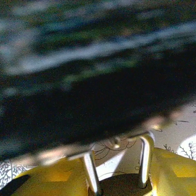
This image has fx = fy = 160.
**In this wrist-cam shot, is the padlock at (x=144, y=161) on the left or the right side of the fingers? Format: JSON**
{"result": "right"}

